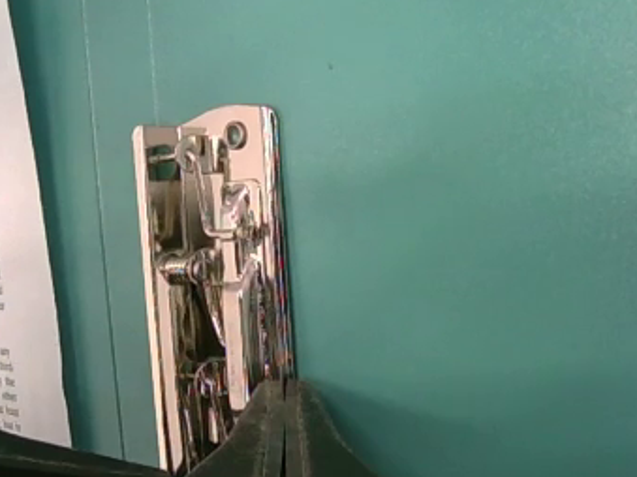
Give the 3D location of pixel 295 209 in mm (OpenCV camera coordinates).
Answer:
(-4, -5, 139)

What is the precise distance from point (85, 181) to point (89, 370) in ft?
0.149

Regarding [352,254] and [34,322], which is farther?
[34,322]

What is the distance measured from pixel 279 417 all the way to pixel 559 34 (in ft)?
0.238

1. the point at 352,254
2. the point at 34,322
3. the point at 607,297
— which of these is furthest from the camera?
the point at 34,322

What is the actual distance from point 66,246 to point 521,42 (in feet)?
0.375

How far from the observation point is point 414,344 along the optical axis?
127 mm

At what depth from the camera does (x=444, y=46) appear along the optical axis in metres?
0.122

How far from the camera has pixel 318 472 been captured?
0.093m

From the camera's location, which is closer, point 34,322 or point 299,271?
point 299,271

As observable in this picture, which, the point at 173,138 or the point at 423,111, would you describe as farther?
the point at 173,138

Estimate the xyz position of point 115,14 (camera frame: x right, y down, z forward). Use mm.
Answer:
(-44, -48, 162)

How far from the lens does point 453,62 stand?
121 mm

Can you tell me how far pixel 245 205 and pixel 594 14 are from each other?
69mm

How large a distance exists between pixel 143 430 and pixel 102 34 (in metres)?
0.089

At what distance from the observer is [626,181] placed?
0.354 ft

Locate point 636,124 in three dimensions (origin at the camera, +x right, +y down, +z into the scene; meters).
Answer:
(0.045, -0.016, 0.107)

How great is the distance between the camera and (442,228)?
12.3 centimetres

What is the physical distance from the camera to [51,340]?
7.19 inches

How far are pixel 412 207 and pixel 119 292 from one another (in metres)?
0.076

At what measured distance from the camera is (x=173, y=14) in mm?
153

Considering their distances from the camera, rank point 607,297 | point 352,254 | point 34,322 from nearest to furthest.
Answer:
point 607,297 → point 352,254 → point 34,322

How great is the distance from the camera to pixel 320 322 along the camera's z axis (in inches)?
5.41
